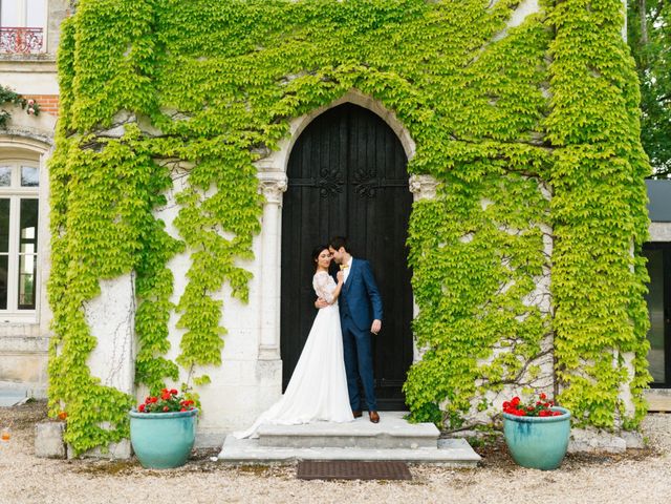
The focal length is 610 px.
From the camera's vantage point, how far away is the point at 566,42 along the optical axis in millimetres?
6566

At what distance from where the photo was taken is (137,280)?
21.6ft

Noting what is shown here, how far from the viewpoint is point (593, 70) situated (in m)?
6.61

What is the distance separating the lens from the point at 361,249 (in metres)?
7.09

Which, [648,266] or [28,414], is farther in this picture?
[648,266]

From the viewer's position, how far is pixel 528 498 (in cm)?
496

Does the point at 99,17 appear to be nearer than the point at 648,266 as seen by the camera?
Yes

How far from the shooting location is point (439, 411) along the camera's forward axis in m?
6.59

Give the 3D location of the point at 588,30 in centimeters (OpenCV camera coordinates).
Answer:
(272, -237, 654)

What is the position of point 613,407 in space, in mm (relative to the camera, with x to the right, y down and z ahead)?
(2917, 1631, 6371)

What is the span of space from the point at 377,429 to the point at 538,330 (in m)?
2.05

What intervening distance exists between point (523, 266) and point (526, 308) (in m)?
0.46

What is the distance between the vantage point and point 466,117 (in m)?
6.68

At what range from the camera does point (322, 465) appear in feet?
18.6

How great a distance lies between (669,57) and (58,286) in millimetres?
15026

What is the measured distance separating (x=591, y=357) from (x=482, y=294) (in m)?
1.29

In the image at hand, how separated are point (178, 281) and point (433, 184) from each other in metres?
3.01

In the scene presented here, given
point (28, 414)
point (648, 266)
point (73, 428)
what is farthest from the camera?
point (648, 266)

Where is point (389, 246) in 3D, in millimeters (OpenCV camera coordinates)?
(629, -67, 7086)

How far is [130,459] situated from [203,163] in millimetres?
3187

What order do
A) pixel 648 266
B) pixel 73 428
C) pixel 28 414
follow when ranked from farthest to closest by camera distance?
pixel 648 266 → pixel 28 414 → pixel 73 428

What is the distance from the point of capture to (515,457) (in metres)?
5.82

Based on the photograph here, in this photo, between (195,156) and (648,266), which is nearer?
(195,156)
